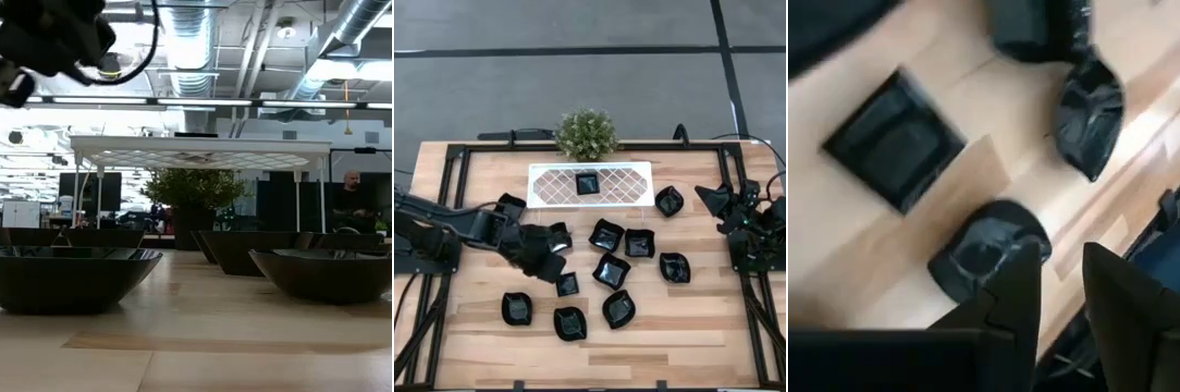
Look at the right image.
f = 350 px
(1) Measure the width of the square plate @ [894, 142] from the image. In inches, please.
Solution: Probably around 2.4 inches.
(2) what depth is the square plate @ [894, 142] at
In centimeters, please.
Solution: I'd say 20.5 centimeters.
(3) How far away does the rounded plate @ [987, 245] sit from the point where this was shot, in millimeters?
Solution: It's roughly 250 millimeters from the lens.
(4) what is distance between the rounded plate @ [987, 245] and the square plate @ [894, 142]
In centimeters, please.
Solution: Close to 9.4 centimeters.
